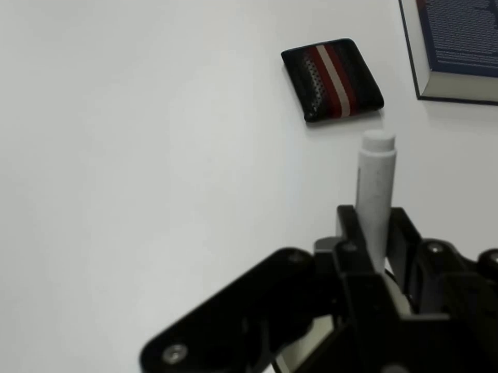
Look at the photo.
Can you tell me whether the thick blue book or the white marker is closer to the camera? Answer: the white marker
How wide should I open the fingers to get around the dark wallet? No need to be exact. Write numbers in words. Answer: nine centimetres
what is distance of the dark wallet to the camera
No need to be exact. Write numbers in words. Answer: forty-one centimetres
